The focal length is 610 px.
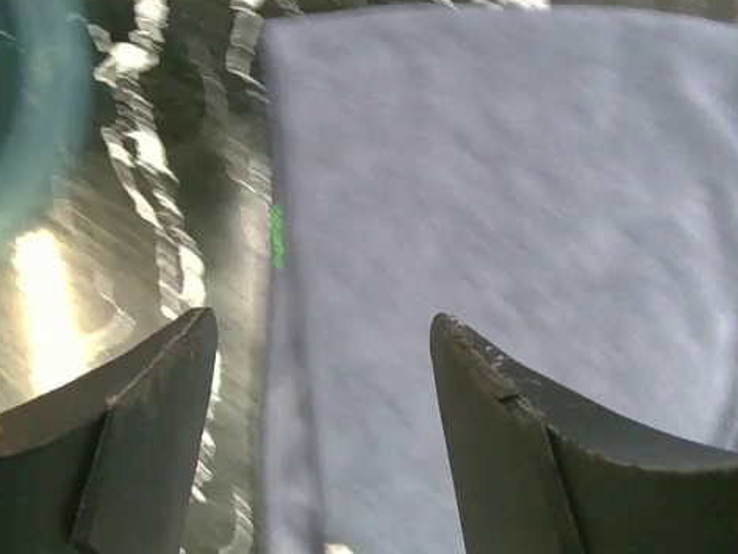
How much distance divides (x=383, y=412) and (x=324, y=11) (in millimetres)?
204

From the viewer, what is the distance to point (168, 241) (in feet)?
0.891

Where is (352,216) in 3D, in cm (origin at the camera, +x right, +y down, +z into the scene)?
(-0.8, -3.0, 29.8)

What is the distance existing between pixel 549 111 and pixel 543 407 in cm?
26.2

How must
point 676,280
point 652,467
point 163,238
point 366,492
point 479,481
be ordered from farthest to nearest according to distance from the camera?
1. point 676,280
2. point 366,492
3. point 163,238
4. point 479,481
5. point 652,467

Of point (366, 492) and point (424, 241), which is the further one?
point (366, 492)

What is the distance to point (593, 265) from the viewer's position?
0.353m

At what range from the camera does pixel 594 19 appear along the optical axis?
0.317 metres

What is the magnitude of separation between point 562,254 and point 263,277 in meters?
0.167

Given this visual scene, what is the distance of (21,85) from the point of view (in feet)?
0.776

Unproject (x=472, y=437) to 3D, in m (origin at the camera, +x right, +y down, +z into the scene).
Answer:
(0.018, 0.028, 0.110)

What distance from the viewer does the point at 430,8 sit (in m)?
0.286

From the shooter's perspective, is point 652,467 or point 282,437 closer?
point 652,467

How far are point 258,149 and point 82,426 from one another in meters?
0.216

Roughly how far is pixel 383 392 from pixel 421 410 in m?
0.026

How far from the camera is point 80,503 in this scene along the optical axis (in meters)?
0.070

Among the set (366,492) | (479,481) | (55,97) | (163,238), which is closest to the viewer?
(479,481)

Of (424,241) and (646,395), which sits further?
(646,395)

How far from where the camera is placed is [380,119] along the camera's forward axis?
0.291 meters

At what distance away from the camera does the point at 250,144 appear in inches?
10.78

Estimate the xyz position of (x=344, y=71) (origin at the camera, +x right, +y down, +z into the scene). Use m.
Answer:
(-0.011, -0.096, 0.280)

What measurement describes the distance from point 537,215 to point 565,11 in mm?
105

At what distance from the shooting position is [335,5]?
27.1 centimetres
